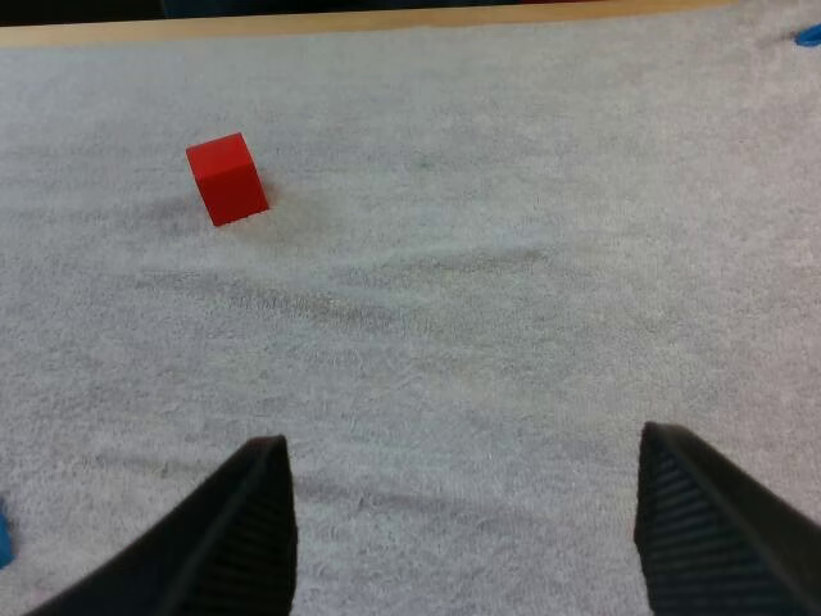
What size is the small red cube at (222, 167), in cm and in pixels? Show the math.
True size: about 5.6 cm
Endpoints: (213, 140), (240, 217)
Apparent size = sqrt((240 - 213)^2 + (217 - 140)^2) = 82 px
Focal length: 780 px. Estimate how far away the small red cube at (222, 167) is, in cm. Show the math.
Depth = focal length * true size / apparent size = 780 * 5.6 / 82 = 53.3 cm
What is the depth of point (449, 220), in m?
0.497
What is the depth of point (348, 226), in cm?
50.8
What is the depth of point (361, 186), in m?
0.536
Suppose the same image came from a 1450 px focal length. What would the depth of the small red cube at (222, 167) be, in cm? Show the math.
Depth = focal length * true size / apparent size = 1450 * 5.6 / 82 = 99.0 cm
